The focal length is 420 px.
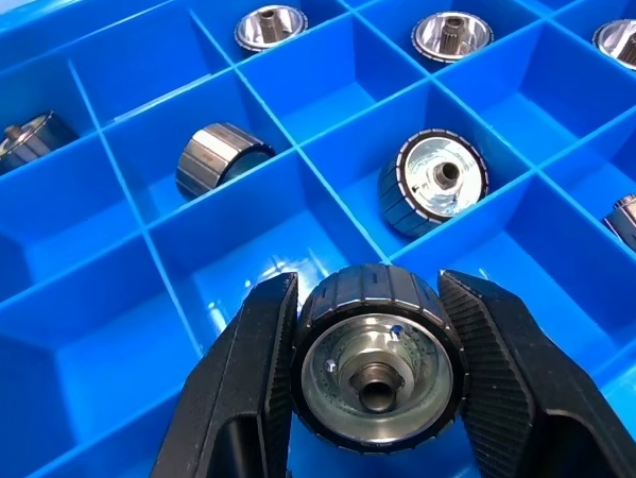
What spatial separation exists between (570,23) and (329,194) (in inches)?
5.04

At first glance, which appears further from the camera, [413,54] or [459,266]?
[413,54]

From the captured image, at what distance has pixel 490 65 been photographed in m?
0.164

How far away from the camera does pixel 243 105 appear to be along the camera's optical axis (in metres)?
0.173

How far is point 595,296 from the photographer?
0.131 metres

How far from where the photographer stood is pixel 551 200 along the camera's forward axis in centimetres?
12.9

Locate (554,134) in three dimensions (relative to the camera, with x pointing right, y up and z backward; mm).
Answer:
(101, 45, -177)

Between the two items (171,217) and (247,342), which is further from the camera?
(171,217)

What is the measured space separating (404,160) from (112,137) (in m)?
0.107

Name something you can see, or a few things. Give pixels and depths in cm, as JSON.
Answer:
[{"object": "dark-rimmed roller", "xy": [374, 371], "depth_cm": 7.5}]

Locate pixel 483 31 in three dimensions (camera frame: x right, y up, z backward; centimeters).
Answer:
(7.0, 8.8, -17.6)

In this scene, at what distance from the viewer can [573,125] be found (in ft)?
0.568

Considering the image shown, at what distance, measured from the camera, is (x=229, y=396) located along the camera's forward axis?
0.202 feet

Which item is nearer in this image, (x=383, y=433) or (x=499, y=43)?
(x=383, y=433)

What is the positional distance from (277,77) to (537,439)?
158 millimetres

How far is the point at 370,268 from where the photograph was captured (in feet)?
0.301

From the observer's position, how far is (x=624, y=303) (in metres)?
0.121

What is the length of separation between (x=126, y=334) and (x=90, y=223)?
5.4 centimetres
